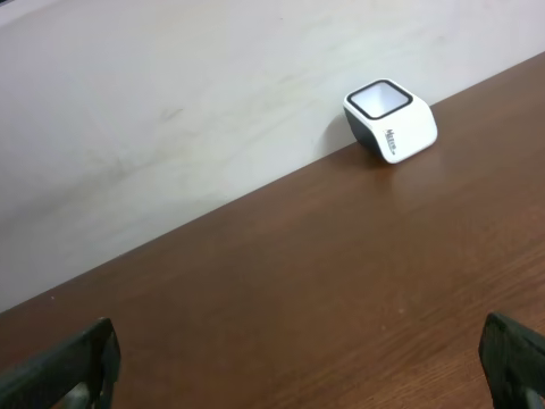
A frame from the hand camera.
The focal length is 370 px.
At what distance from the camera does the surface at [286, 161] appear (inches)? It's 25 inches away.
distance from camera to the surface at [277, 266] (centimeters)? About 43 centimeters from the camera.
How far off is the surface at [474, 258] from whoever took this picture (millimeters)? Roughly 317 millimeters from the viewpoint.
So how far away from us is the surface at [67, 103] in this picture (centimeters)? 56 centimeters, roughly.
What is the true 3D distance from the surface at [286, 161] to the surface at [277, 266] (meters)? approx 0.25 meters
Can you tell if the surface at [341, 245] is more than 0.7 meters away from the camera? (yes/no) No
